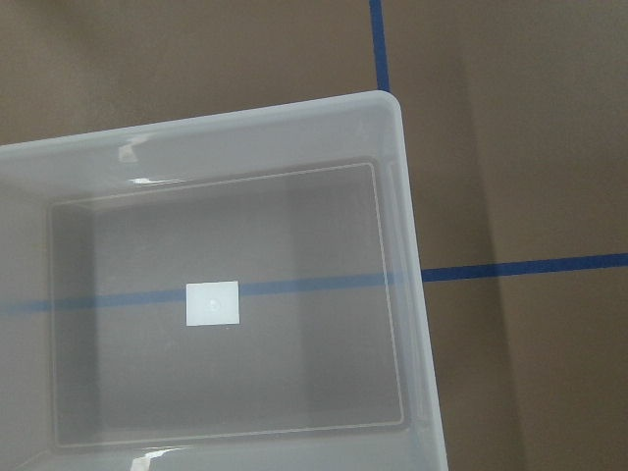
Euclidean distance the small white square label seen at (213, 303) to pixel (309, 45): 23.9 cm
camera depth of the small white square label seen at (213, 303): 38.3 cm
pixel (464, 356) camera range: 35.5 cm
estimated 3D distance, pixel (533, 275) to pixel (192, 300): 27.6 cm
